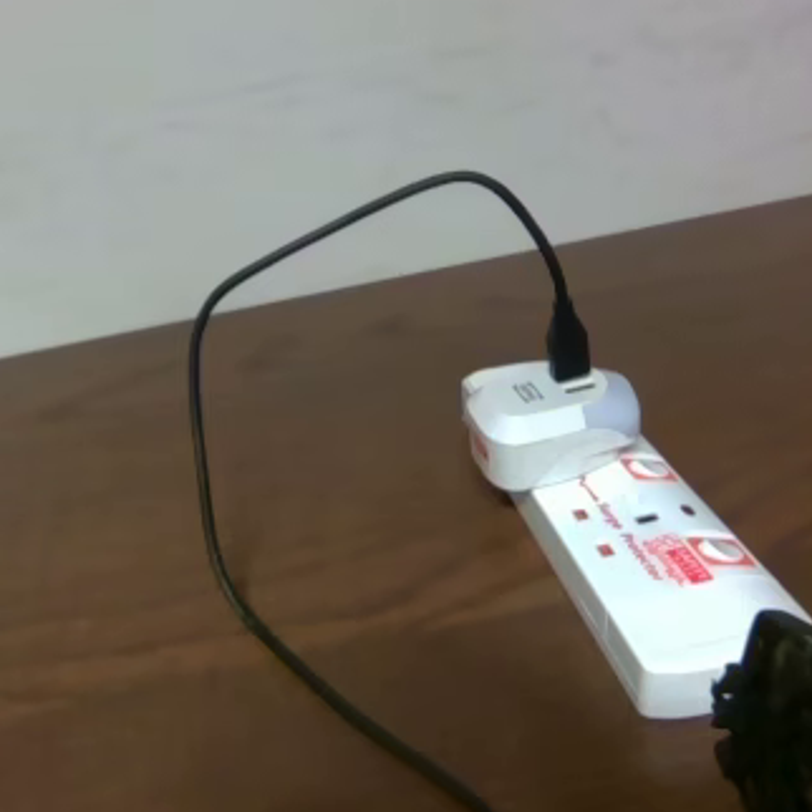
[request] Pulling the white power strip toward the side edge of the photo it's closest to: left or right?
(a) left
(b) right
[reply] (b) right
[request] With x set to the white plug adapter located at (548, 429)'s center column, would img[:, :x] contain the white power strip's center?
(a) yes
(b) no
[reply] (b) no
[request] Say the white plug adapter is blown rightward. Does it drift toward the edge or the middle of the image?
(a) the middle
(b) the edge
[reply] (b) the edge
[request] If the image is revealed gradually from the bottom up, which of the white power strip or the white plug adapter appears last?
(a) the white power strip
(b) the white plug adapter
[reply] (b) the white plug adapter
